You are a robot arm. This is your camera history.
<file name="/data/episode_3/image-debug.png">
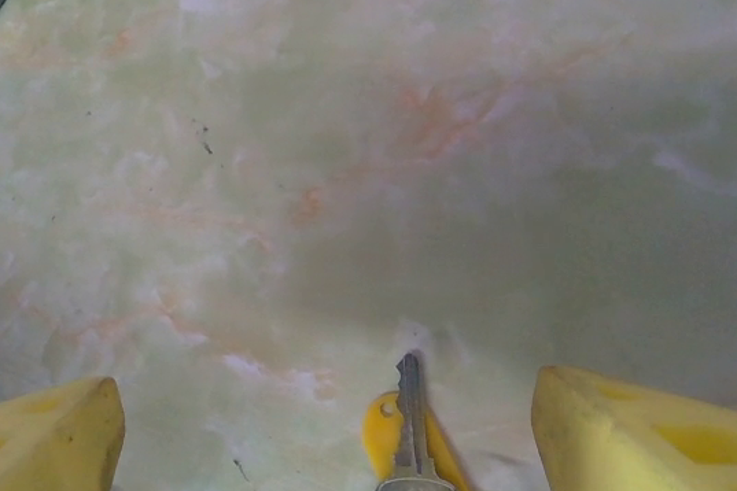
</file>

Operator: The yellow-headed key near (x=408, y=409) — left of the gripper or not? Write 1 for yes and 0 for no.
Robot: 0
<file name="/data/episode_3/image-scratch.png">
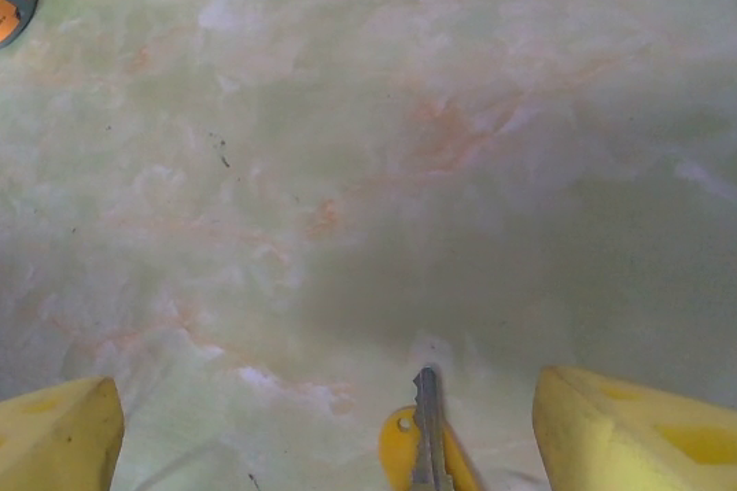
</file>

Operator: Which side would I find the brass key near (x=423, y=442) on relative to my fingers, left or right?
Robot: right
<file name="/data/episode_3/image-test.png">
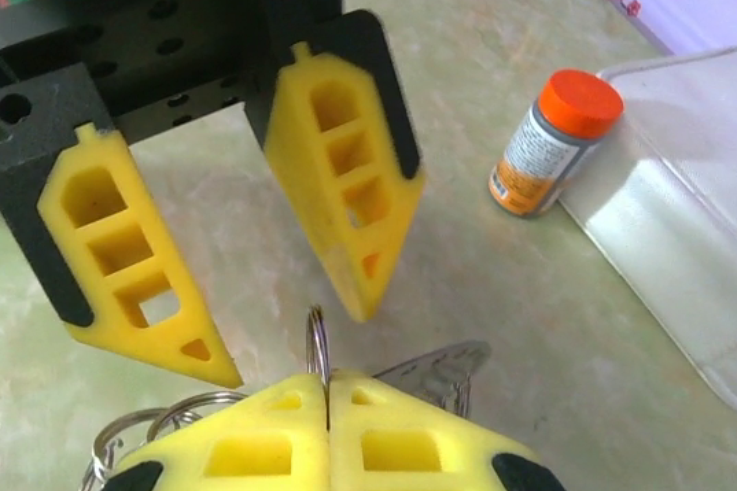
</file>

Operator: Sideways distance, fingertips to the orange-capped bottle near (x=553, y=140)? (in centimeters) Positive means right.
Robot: 15.9
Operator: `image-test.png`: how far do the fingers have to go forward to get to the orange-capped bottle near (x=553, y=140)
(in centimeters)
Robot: 27.2
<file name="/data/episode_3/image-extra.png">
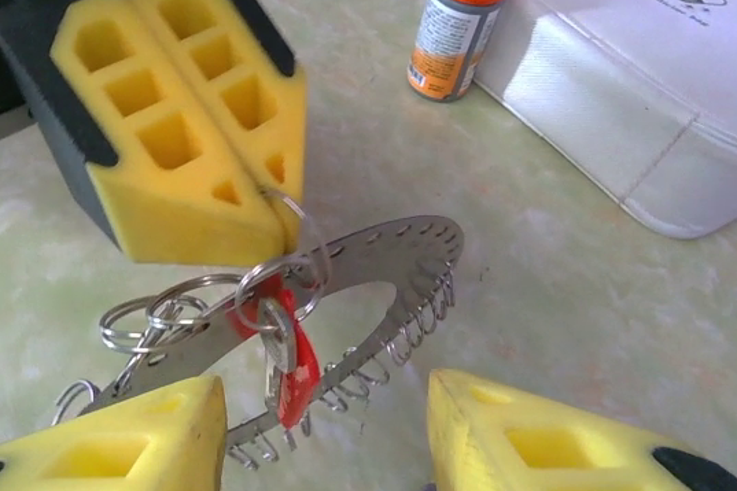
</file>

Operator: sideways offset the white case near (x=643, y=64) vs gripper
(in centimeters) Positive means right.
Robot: 21.0
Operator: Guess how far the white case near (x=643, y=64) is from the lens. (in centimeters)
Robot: 34.4
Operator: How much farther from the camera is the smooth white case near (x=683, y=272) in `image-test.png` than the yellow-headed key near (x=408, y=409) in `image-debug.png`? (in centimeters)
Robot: 19.2
